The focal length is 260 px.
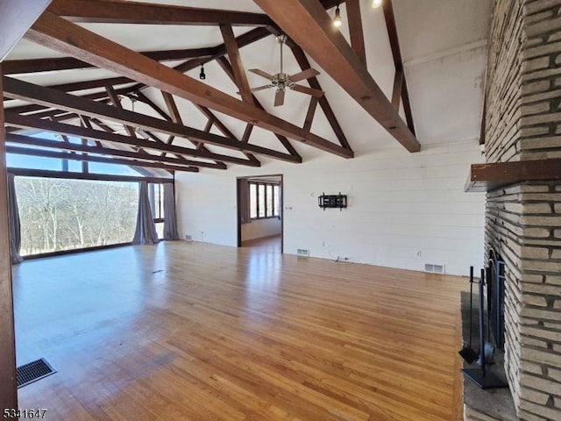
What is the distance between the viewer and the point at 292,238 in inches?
293

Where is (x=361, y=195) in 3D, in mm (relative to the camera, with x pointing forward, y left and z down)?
(6227, -1915, -362)

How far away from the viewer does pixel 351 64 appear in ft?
6.64

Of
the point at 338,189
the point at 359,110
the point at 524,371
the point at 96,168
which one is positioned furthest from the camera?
the point at 96,168

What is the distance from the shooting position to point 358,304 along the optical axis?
3777mm

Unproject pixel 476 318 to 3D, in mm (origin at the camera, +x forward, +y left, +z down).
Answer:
(2824, -2098, 1160)

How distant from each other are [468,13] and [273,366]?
434 centimetres

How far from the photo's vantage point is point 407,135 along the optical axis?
4.18 metres

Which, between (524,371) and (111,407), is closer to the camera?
(524,371)

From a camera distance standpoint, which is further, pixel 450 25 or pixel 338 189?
pixel 338 189

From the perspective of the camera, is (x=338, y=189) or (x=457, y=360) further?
(x=338, y=189)

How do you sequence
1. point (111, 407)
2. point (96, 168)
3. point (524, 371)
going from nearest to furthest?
point (524, 371) → point (111, 407) → point (96, 168)

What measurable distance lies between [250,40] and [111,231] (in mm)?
7724

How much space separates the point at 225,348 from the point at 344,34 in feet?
13.7

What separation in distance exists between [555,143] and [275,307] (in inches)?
128

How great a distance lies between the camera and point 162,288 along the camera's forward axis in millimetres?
4504

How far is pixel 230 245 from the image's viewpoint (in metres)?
8.78

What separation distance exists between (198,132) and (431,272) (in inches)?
209

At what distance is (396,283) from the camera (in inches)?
186

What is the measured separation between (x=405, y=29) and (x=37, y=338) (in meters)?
5.73

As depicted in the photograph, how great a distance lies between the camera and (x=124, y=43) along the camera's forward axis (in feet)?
10.9

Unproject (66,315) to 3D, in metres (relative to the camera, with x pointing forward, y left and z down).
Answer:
(3.53, 2.87, 1.40)

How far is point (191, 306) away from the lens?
147 inches
